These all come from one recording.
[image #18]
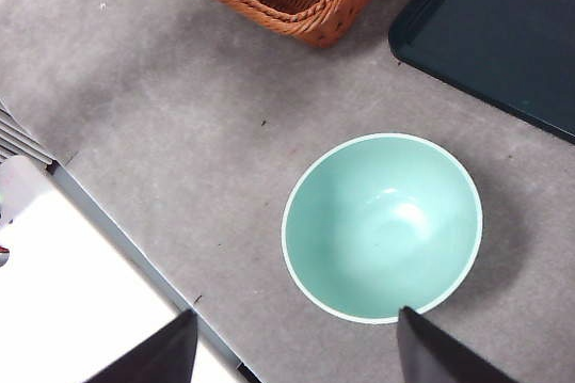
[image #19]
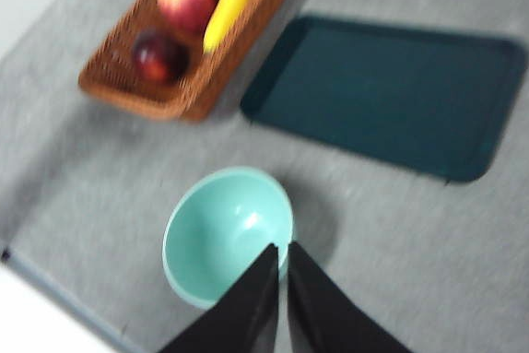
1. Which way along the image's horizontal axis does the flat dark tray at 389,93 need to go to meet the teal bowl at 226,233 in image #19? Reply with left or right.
left
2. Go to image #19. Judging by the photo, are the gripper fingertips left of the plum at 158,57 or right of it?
right
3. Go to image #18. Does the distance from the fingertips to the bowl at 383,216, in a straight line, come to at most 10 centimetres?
no
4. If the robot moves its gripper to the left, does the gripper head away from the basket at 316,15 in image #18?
yes
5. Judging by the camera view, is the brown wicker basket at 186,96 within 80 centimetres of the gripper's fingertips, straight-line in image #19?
yes
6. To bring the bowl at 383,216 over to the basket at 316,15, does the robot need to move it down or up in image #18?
up
